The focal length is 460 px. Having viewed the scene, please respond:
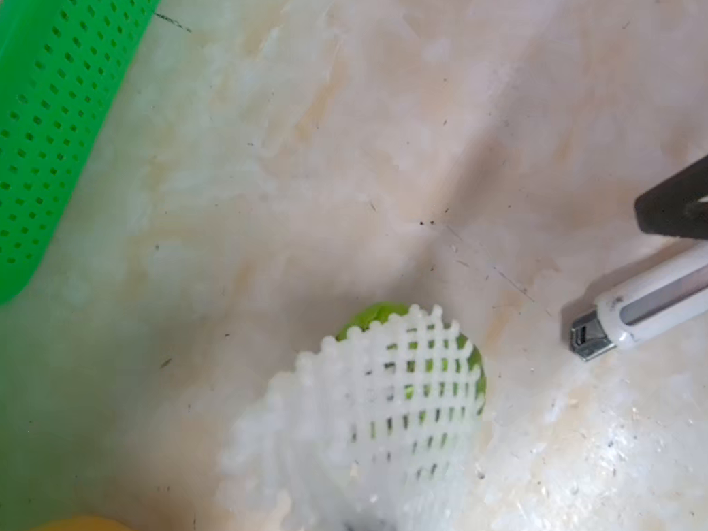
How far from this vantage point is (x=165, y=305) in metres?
0.24

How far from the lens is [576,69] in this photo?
0.821ft

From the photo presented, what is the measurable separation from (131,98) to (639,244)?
283 mm

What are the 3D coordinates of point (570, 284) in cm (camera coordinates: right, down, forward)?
(11.0, 0.9, 23.1)

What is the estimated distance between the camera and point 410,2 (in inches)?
10.37

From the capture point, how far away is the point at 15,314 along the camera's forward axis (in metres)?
0.25

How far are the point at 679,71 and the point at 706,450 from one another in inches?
7.20

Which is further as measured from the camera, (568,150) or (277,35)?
(277,35)

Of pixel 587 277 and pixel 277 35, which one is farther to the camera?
pixel 277 35

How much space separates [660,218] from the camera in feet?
0.49

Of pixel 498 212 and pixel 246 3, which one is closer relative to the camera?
pixel 498 212

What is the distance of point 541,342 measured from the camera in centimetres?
22.7

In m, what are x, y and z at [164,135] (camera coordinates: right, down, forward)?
(-0.104, -0.067, 0.260)

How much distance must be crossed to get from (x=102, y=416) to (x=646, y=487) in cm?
27.2

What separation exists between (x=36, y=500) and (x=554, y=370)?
0.881ft

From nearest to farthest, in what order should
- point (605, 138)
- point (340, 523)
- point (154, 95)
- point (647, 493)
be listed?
1. point (340, 523)
2. point (647, 493)
3. point (605, 138)
4. point (154, 95)

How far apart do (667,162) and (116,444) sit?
31.5cm

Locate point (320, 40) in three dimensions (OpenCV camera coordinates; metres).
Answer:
(-0.018, -0.117, 0.263)

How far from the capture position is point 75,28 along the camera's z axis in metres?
0.20

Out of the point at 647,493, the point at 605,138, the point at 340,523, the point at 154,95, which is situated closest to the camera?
the point at 340,523

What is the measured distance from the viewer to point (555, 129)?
245mm

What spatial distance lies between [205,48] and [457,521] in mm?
270

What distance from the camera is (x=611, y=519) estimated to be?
0.692 ft
